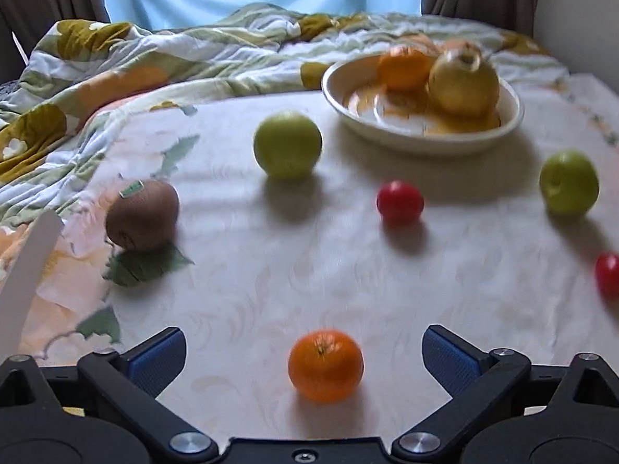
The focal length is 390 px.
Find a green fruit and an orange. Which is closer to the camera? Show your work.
Green fruit: pixel (288, 141), depth ≈ 27.9 cm
Orange: pixel (326, 362), depth ≈ 17.3 cm
Comparison: 17.3 < 27.9
Closer: orange
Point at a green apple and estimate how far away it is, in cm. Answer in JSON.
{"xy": [569, 185], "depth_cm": 23.3}
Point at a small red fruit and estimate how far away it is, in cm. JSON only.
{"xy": [613, 272], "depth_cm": 19.7}
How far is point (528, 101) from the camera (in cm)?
38.6
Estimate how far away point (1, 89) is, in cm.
95.6
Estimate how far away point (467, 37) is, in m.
0.949
